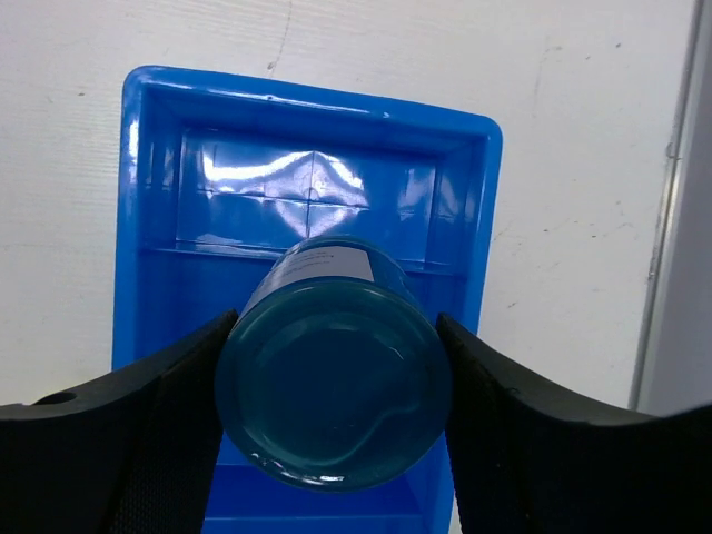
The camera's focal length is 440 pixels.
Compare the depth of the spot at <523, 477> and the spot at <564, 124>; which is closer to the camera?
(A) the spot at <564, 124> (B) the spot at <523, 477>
(B) the spot at <523, 477>

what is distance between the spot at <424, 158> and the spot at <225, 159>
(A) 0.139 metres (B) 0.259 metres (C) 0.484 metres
(A) 0.139 metres

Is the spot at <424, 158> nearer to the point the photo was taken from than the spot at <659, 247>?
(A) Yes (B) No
(A) Yes

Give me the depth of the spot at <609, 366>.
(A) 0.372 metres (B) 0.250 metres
(A) 0.372 metres

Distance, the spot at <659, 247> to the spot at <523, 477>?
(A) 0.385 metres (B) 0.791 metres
(A) 0.385 metres

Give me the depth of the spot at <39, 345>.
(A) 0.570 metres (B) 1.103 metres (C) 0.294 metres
(C) 0.294 metres

